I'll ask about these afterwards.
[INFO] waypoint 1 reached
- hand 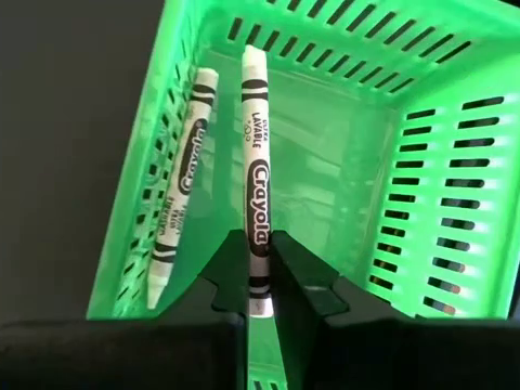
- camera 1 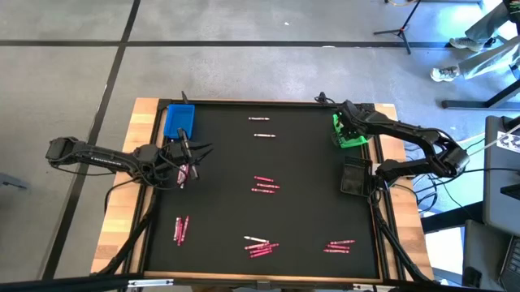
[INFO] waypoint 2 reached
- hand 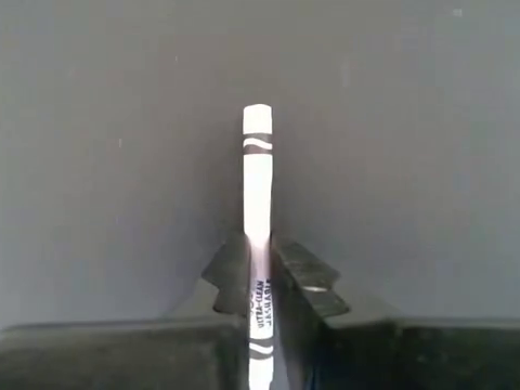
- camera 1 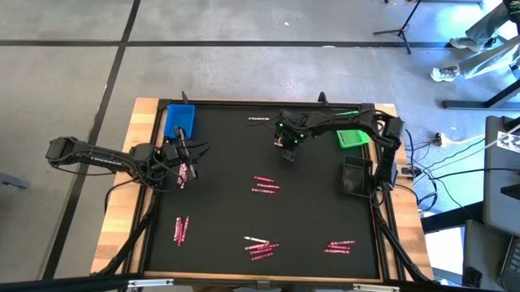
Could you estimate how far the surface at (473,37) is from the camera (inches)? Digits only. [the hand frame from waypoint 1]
4.6
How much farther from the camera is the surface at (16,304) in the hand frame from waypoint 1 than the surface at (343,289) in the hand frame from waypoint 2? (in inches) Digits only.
1.9
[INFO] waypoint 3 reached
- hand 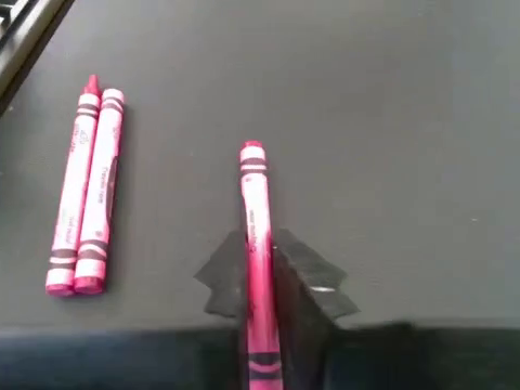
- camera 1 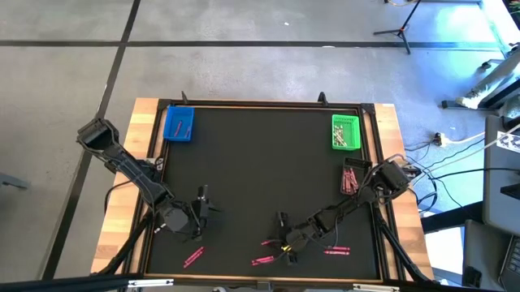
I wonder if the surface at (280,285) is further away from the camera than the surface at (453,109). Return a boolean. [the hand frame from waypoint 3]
false
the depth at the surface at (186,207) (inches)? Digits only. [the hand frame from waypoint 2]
4.6
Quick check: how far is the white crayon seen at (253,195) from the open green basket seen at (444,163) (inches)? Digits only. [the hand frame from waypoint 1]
3.0
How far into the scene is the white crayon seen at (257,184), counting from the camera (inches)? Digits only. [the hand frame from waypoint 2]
4.2
